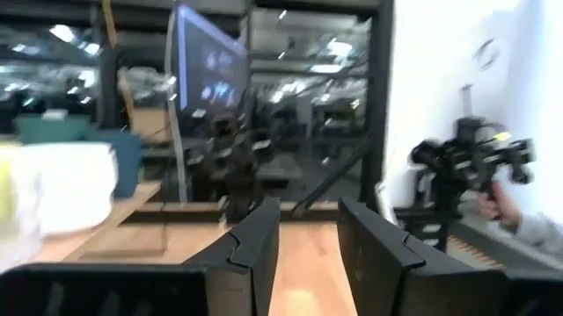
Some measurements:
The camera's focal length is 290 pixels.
At what distance from the camera does the spot at (365,183) appear?
1: 174 centimeters
2: 381 centimeters
3: 36 centimeters
4: 79 centimeters
Answer: 4
At what distance from the camera does the spot at (135,256) appear?
1: 26 centimeters
2: 56 centimeters
Answer: 2
At what distance from the camera does the spot at (142,117) appear?
1: 352 centimeters
2: 78 centimeters
3: 213 centimeters
4: 129 centimeters
Answer: 4
At what distance from the camera does the spot at (225,203) appear?
1: 77 centimeters
2: 156 centimeters
Answer: 1
